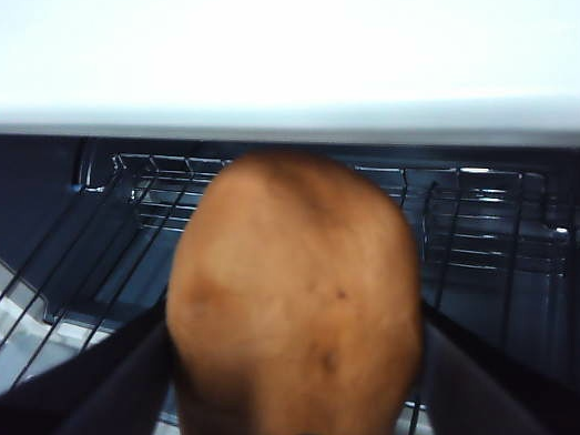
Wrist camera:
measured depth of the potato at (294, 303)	9.5 centimeters.
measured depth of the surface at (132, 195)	31.6 centimeters.
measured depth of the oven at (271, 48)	8.0 centimeters.
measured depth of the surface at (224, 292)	9.6 centimeters.
